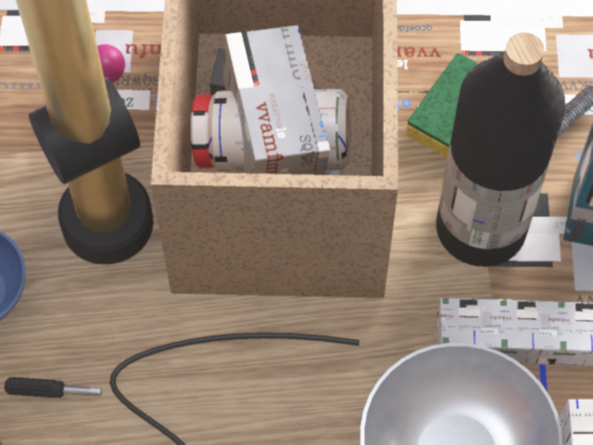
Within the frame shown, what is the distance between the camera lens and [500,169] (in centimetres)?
127.1

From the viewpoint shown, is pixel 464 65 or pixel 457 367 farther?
pixel 464 65

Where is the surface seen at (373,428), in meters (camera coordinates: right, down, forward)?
(0.068, 0.182, 1.346)

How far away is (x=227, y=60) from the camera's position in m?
1.358

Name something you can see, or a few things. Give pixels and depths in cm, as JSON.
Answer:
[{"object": "screwdriver", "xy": [46, 387], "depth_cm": 137.3}]

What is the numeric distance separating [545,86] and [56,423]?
53.0cm

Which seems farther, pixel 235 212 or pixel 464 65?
pixel 464 65

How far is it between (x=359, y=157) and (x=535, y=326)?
0.819 ft

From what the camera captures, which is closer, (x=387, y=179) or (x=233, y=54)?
(x=387, y=179)

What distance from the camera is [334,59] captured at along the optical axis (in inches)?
60.75

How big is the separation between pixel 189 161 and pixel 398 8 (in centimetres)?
110.4

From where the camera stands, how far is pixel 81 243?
141.7 centimetres

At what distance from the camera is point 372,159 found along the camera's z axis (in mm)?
1492

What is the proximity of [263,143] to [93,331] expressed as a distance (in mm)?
262

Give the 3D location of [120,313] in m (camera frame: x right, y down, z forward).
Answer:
(-0.164, 0.085, 1.423)

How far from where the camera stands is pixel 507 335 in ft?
4.505

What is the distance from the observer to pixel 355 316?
55.97 inches

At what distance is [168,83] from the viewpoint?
1277 mm
